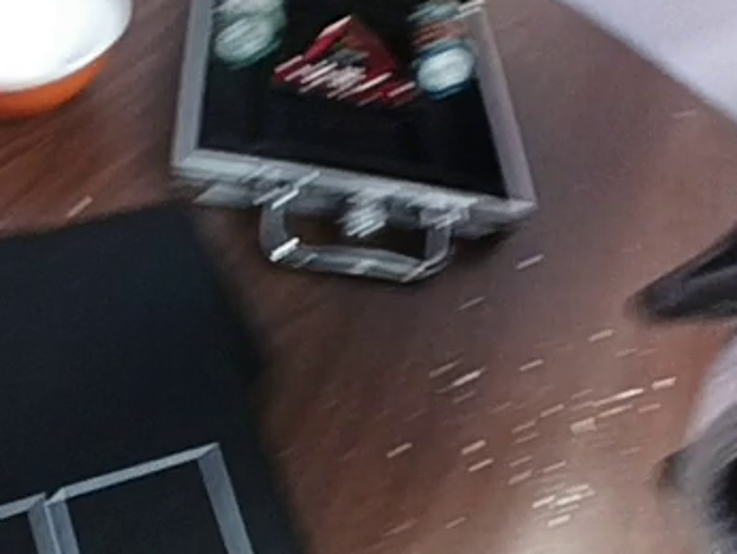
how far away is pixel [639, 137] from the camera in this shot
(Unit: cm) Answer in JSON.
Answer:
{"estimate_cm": 58}
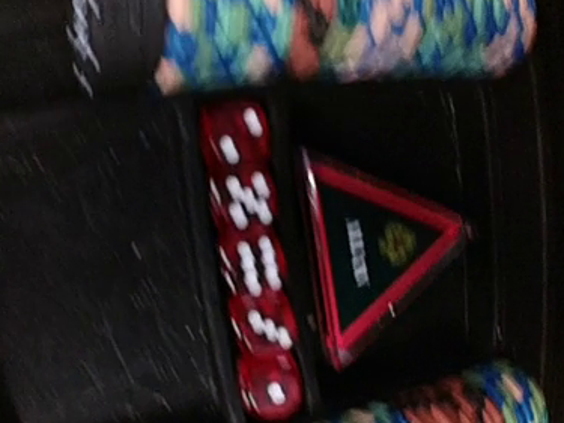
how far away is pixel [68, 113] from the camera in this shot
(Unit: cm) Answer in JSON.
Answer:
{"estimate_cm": 12}
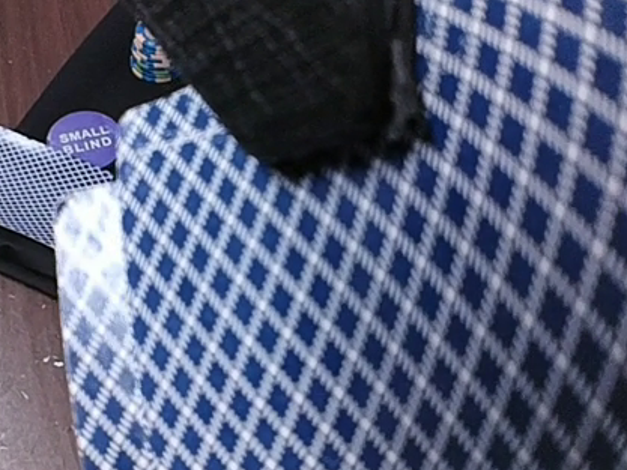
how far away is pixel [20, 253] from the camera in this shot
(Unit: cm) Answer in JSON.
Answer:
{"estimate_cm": 23}
